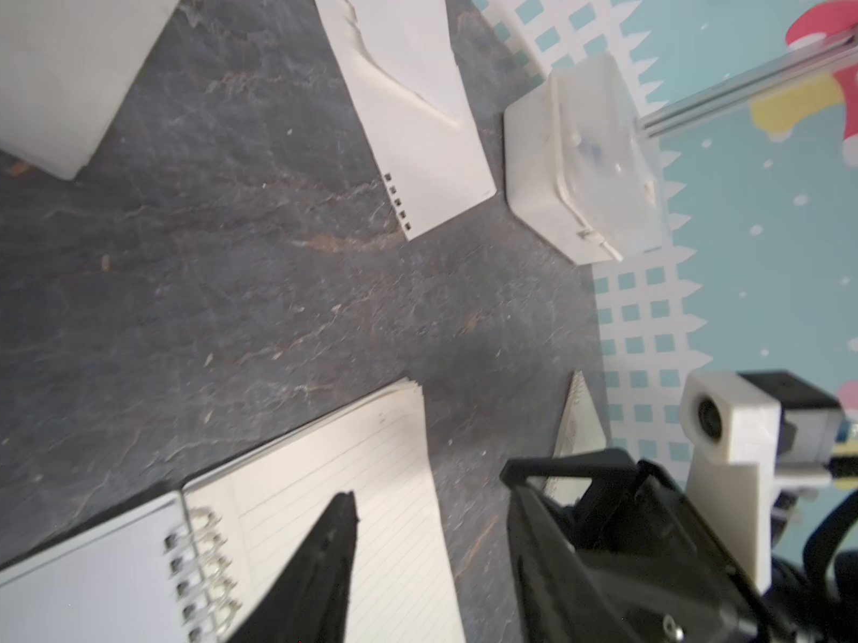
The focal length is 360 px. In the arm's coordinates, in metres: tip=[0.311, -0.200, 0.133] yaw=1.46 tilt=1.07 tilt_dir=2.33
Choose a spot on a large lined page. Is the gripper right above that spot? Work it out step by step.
Large lined page: at (362, 451)
Going straight down, the gripper lands at: (232, 473)
Gap right in the picture ≈ 0.079 m
Gap up in the picture ≈ 0.004 m
Picture right, in the arm's axes = (cos(yaw), sin(yaw)) = (cos(1.46), sin(1.46)) = (0.111, 0.994)
Picture up, in the arm's axes = (-sin(yaw), cos(yaw)) = (-0.994, 0.111)
Move = gap right * picture right + gap up * picture up = 0.079 * (0.111, 0.994) + 0.004 * (-0.994, 0.111) = (0.005, 0.079) m
Target = tip + move = (0.311, -0.200) + (0.005, 0.079) = (0.316, -0.121) m
Length of the move = sqrt(0.005^2 + 0.079^2) = 0.079 m
Lined up (within 0.02 m)? 0.079 >= 0.02, so no
